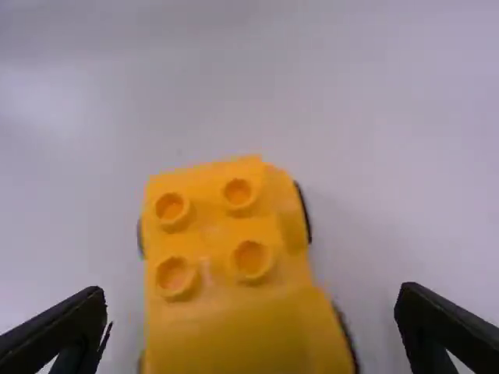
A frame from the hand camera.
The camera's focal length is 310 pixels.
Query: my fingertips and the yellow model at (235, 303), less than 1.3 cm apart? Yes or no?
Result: No
